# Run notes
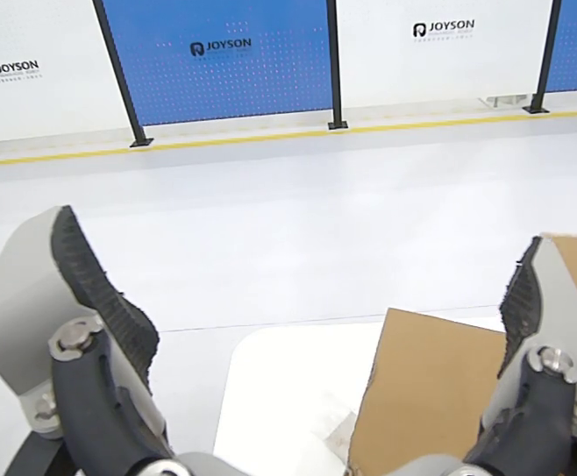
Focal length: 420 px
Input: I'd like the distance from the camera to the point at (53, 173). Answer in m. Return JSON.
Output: {"answer_m": 2.64}
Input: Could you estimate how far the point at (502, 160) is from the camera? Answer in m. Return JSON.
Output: {"answer_m": 2.27}
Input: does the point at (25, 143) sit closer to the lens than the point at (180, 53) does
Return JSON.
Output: {"answer": false}
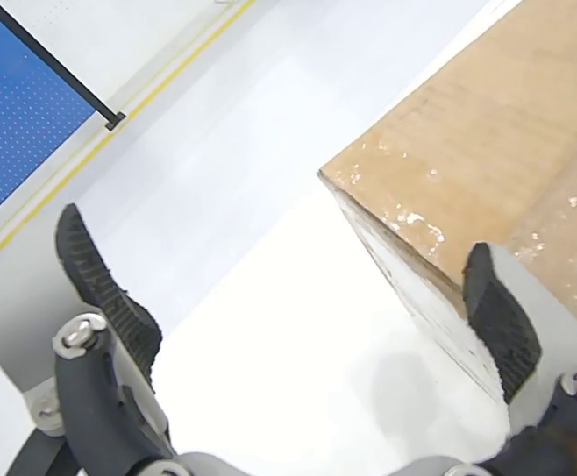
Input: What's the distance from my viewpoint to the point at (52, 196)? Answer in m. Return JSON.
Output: {"answer_m": 2.42}
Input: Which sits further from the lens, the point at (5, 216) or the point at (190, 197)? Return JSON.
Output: {"answer": "point at (5, 216)"}
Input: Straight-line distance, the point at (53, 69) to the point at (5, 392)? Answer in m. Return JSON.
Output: {"answer_m": 1.69}
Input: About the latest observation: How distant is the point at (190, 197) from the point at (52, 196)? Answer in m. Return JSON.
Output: {"answer_m": 1.19}
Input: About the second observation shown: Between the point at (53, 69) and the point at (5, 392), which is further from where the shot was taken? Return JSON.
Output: {"answer": "point at (53, 69)"}
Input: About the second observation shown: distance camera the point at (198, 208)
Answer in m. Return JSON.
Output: {"answer_m": 1.63}
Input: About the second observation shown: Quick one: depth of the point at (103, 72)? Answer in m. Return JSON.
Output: {"answer_m": 2.46}
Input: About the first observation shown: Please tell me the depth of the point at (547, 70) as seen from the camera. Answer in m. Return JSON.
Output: {"answer_m": 2.65}
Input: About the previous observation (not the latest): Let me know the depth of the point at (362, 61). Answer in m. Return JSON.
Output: {"answer_m": 2.65}
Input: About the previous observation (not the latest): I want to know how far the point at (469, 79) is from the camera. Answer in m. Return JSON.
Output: {"answer_m": 2.70}
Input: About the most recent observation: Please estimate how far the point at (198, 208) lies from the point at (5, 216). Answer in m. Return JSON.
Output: {"answer_m": 1.56}
